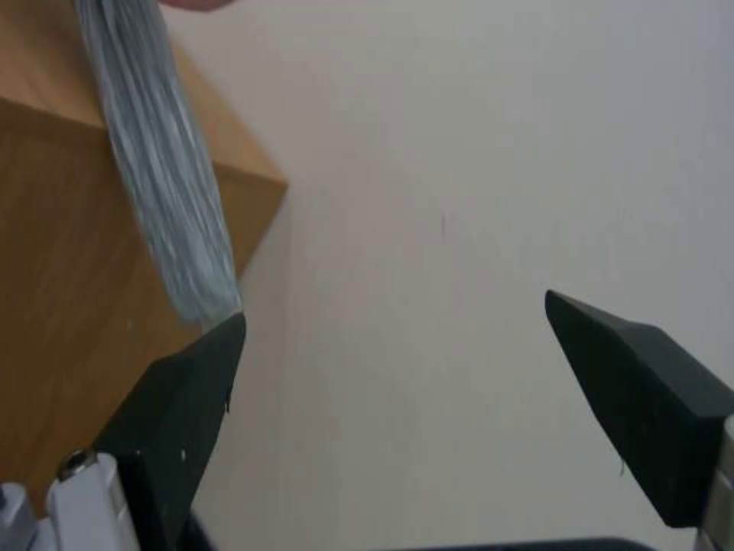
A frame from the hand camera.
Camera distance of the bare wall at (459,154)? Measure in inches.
16.7 in

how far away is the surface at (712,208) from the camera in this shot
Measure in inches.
14.5 in

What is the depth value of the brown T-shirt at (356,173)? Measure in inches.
no brown T-shirt visible

